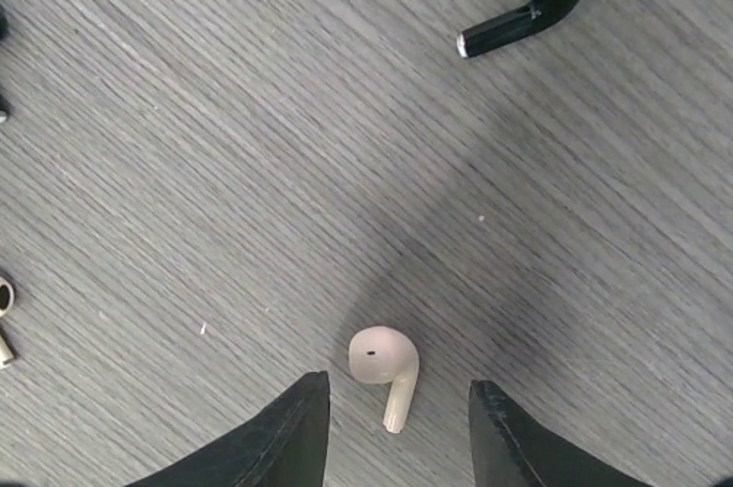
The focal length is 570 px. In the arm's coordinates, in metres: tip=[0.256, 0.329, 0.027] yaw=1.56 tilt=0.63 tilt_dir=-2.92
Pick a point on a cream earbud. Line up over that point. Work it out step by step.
Cream earbud: pixel (383, 355)
Spot straight below the gripper: (399, 386)
Offset right in the image ≈ -0.004 m
Offset up in the image ≈ 0.010 m
Image right, in the arm's axes = (cos(yaw), sin(yaw)) = (cos(1.56), sin(1.56)) = (0.011, 1.000)
Image up, in the arm's axes = (-sin(yaw), cos(yaw)) = (-1.000, 0.011)
Move = offset right × image right + offset up × image up = -0.004 × (0.011, 1.000) + 0.010 × (-1.000, 0.011) = (-0.010, -0.004) m
New position = tip + move = (0.256, 0.329) + (-0.010, -0.004) = (0.246, 0.325) m
Distance to move = √((-0.010)² + (-0.004)²) = 0.011 m
Lined up before the move (within 0.02 m)? 0.011 < 0.02, so yes
